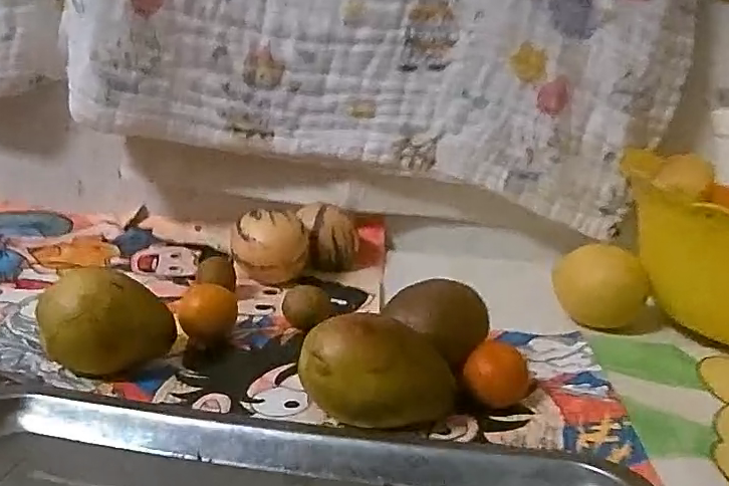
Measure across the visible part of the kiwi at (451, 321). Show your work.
Real span ≈ 4.6 cm
Opposite edges: (410, 285), (478, 345)
Apparent span = √((478 - 410)² + (345 - 285)²) = 91 px
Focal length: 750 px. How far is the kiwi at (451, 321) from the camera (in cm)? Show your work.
Depth = focal length × real span / apparent span = 750 × 4.6 / 91 = 37.9 cm
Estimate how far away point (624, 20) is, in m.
0.489
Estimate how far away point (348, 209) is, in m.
0.581
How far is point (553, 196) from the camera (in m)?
0.549
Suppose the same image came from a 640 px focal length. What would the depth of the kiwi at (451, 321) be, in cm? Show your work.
Depth = focal length × real span / apparent span = 640 × 4.6 / 91 = 32.4 cm
